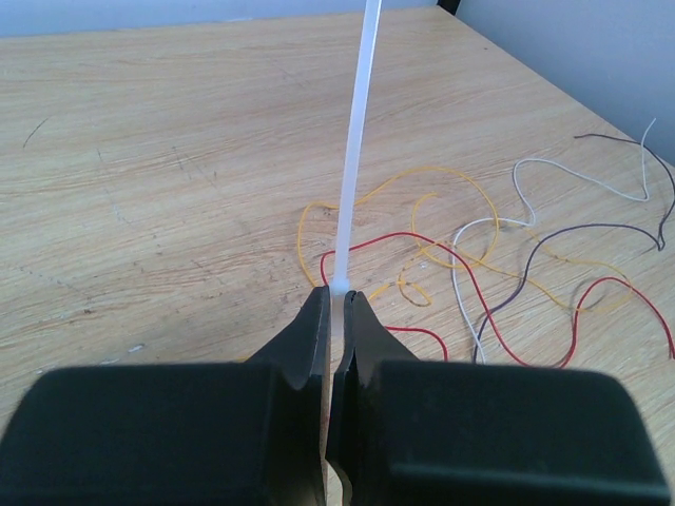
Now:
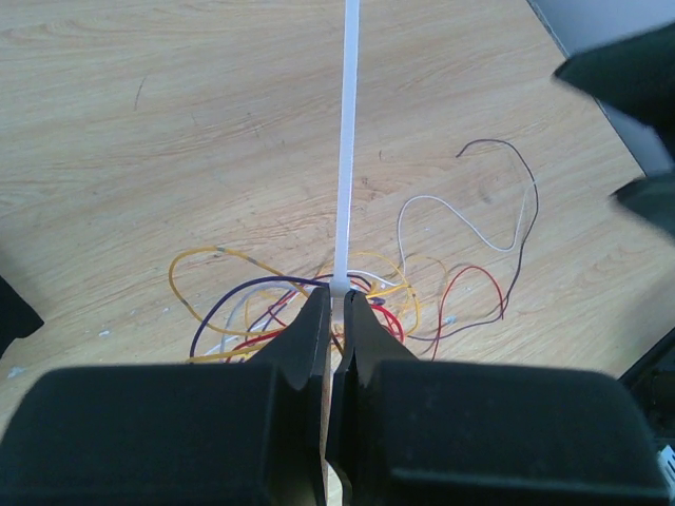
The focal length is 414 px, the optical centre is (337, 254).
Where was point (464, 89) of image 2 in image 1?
[450, 119]
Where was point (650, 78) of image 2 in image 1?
moved
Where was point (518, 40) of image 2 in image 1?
[505, 79]
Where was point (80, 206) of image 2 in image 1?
out of view
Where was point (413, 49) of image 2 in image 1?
[384, 88]
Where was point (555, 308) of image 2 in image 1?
[654, 370]
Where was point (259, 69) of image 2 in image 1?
[195, 108]
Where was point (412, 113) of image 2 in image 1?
[388, 142]
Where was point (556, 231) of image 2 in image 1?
[616, 262]
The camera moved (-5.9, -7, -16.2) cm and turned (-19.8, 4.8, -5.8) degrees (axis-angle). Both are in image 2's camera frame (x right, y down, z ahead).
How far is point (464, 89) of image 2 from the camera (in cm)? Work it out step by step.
Match in image 1: (450, 119)
Lens distortion: small
With the camera's turn undone = (450, 119) rotated by (19.8, -4.8, 5.8) degrees = (455, -48)
Disparity in y = -48 - 89 = -137 px
Pixels from centre = -48 - 254 = -302 px
Depth = (focal length * move down - pixels from centre * move ahead) / disparity = (414 * (-7) - (-302) * (-16.2)) / (-137) = (-2898 - 4892.4) / (-137) = -7790.4 / (-137) = 56.9 cm
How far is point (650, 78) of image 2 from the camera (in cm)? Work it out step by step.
Match in image 1: it moved, so can't triangulate
Depth ~ 18.7 cm
